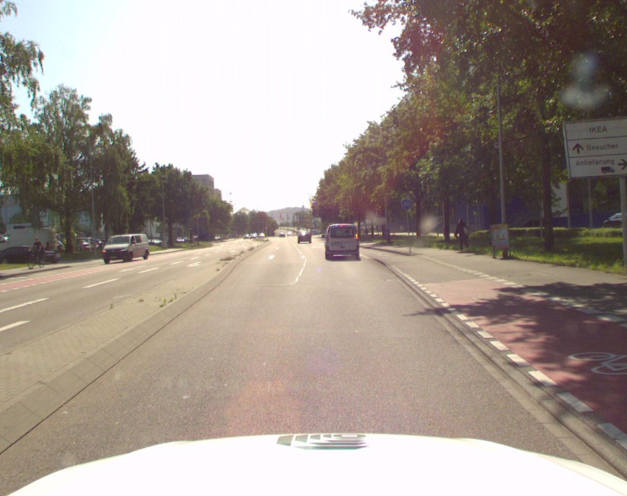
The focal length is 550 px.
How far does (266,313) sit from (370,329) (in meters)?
2.30

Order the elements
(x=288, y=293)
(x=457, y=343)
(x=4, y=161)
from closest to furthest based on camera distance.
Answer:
1. (x=457, y=343)
2. (x=288, y=293)
3. (x=4, y=161)

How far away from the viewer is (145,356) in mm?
6671

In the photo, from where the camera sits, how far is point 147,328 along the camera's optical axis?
8.13m

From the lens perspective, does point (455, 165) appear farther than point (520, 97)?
Yes

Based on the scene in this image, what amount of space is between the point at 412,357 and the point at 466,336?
153 centimetres

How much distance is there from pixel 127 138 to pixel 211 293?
45.6m

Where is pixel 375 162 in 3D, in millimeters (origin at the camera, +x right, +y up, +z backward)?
(5720, 7794, -49880)

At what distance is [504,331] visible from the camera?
761cm

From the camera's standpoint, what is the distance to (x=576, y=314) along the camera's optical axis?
8.38 m

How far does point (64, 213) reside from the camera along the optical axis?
4766 centimetres

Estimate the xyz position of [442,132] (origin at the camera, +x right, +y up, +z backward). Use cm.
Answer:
(821, 723, -3438)

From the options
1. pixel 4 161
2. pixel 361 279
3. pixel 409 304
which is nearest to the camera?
pixel 409 304

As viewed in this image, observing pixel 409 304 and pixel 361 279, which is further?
pixel 361 279

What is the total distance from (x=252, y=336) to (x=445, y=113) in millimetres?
32873

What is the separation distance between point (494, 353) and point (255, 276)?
41.4 ft

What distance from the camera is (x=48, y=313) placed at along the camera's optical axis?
1145cm

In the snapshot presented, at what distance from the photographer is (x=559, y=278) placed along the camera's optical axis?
41.9ft

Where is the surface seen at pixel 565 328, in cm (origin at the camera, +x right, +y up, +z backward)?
(344, -107, -746)

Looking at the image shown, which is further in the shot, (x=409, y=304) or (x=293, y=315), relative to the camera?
(x=409, y=304)

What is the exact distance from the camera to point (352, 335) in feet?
25.4

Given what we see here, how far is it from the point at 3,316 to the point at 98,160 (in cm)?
4081

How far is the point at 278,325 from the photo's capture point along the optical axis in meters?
8.60
